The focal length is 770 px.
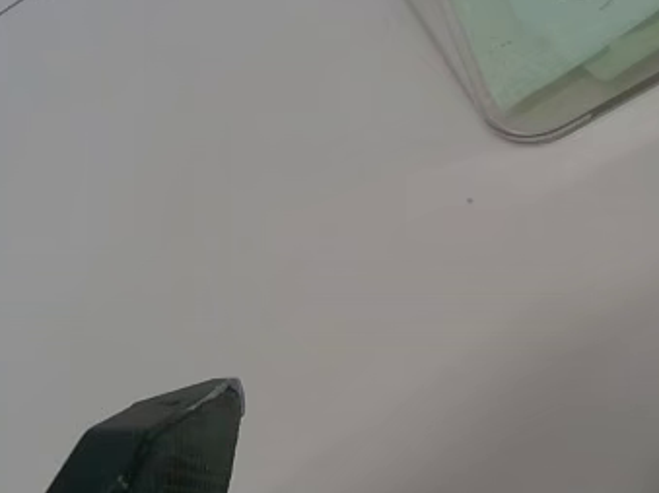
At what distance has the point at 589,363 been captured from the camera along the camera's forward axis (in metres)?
0.146

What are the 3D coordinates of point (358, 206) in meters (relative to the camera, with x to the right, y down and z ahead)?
(0.008, -0.009, 0.192)

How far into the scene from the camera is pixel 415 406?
155 mm

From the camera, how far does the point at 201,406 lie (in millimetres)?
88

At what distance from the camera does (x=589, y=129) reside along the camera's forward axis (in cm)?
17.5

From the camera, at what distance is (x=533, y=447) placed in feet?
0.454

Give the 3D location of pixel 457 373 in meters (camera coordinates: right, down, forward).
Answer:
(0.027, 0.026, 0.157)

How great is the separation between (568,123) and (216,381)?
109 millimetres

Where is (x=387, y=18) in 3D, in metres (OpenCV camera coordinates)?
(0.016, -0.061, 0.215)

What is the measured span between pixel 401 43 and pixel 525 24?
0.216ft

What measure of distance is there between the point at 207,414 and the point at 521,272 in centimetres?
9.6

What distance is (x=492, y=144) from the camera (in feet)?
0.607

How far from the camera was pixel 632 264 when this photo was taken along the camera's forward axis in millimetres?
156

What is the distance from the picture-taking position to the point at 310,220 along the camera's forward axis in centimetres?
19.5

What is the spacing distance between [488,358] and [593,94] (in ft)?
0.205

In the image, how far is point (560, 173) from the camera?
0.572 ft

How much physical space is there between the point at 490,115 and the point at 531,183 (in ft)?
0.060
